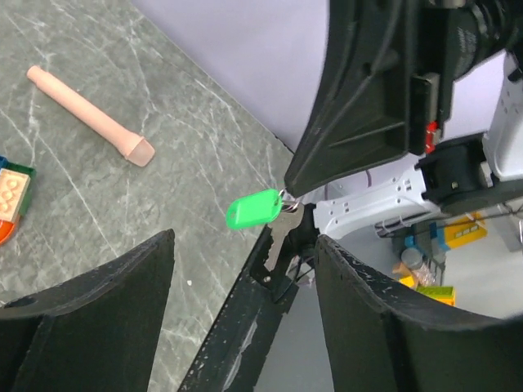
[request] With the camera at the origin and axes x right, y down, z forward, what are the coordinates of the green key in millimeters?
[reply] -2, 7, 224
